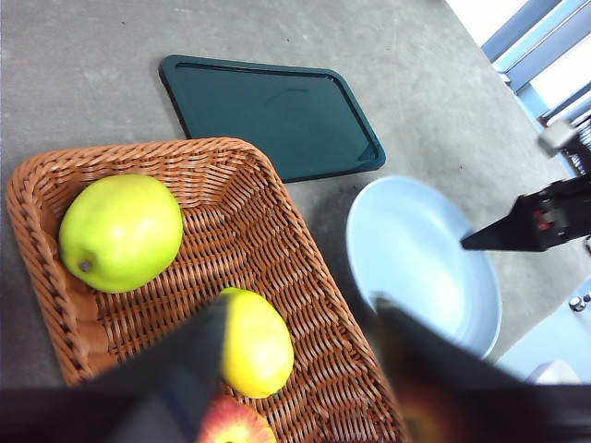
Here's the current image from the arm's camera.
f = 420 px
the spot at (x=178, y=54) vs the spot at (x=415, y=60) closest: spot at (x=178, y=54)
the spot at (x=427, y=303)–the spot at (x=538, y=204) distance (cm): 15
lens-to-spot at (x=538, y=204) distance (cm): 41
the spot at (x=211, y=279) distance from lens (cm): 34
the spot at (x=360, y=378) z-depth (cm): 33
camera depth of the spot at (x=46, y=138) (cm): 34
